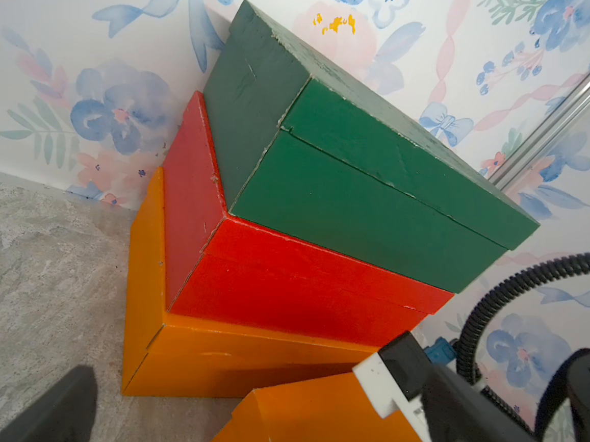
**If this photo were flipped upside down, would the red shoebox near 247,274 appear below the bottom orange shoebox near 185,357?
Options: yes | no**
yes

**If the gripper closed right now aiming at the bottom orange shoebox near 185,357, on which side of the gripper, from the camera's view, would the bottom orange shoebox near 185,357 be left behind, right or left?
Options: left | right**
left

**Reading the photo as a north-up map, which of the red shoebox near 247,274 or the bottom orange shoebox near 185,357 would you reach first when walking in from its southern edge?
Options: the bottom orange shoebox | the red shoebox**
the bottom orange shoebox

**If I poke the bottom orange shoebox near 185,357 on its left side, will it slide toward the centre of the photo?
Options: yes | no**
yes

